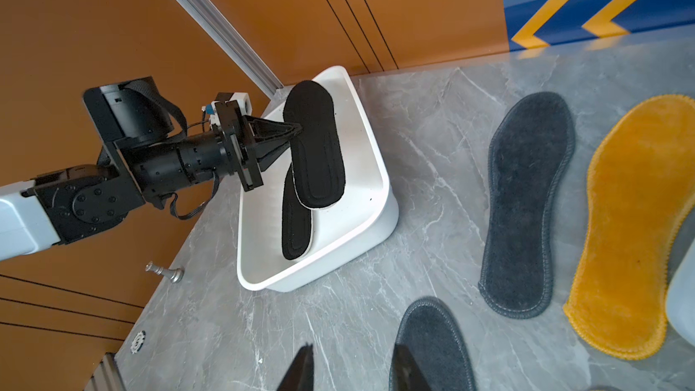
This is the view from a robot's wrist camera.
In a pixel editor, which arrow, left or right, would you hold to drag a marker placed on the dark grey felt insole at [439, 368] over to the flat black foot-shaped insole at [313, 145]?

left

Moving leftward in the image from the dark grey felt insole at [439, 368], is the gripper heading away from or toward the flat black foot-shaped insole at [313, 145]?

toward

